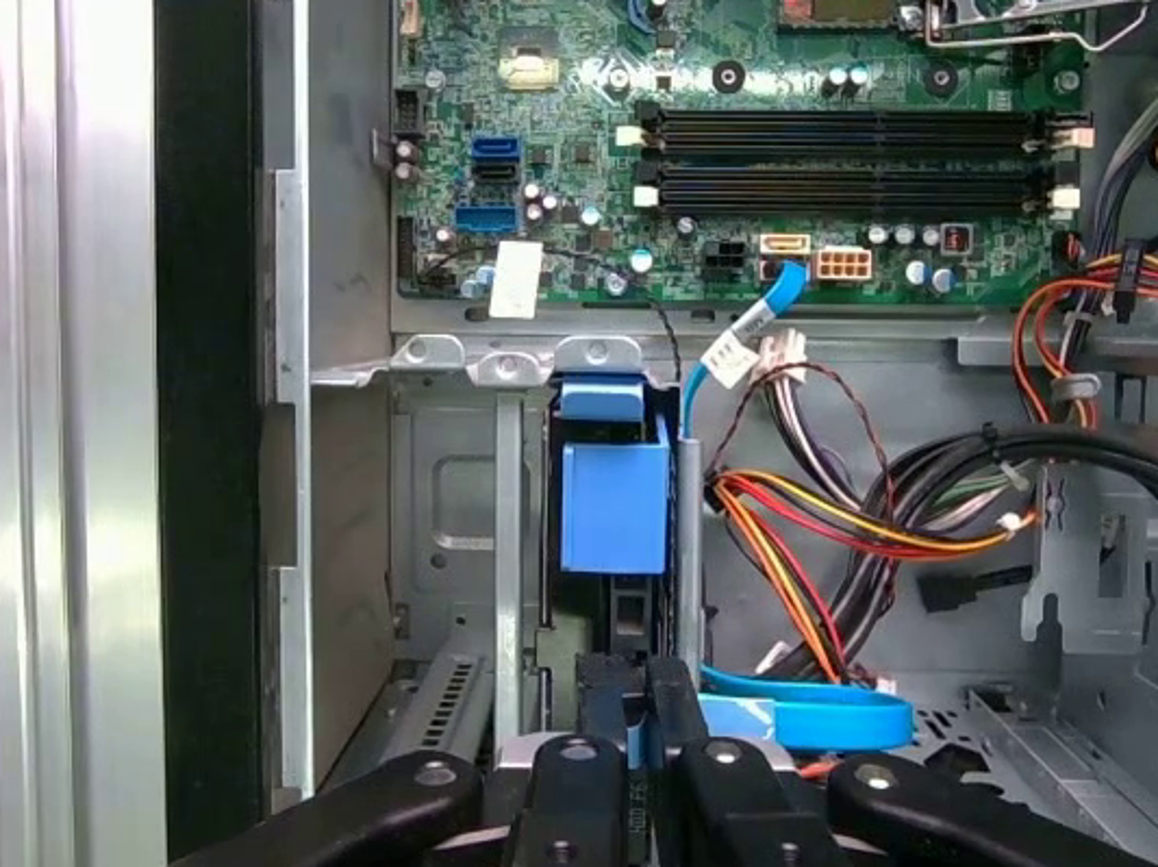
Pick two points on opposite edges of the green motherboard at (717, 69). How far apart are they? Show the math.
Physical size ≈ 24.6 cm
Opposite edges: (396, 69), (1080, 69)
Size in the image = 1080 - 396 = 684 px
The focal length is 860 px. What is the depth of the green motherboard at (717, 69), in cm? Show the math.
Distance from the camera = focal length * physical size / size in the image = 860 * 24.6 / 684 = 30.9 cm
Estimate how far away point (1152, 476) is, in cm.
23.5
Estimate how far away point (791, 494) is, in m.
0.26
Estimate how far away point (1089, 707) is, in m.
0.30
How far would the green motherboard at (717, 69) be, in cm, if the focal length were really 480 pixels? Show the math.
Distance from the camera = focal length * physical size / size in the image = 480 * 24.6 / 684 = 17.3 cm
